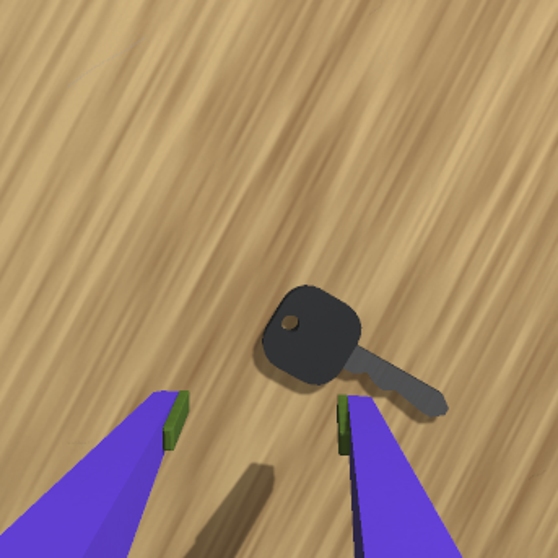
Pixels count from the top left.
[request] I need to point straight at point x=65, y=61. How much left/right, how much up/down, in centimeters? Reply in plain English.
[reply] Depth aside, aligning with point x=65, y=61 needs a move of 4.2 cm left and 6.6 cm up.
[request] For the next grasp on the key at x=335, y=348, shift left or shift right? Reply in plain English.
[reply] To line up with the key at x=335, y=348, the gripper must shift right.
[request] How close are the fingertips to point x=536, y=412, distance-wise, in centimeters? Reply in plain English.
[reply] The distance separating point x=536, y=412 from the fingertips is 7.2 cm.
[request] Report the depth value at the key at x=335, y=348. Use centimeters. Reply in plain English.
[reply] From the lens, the key at x=335, y=348 is about 14.7 cm away.
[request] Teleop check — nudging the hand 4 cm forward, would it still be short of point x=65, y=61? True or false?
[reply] False
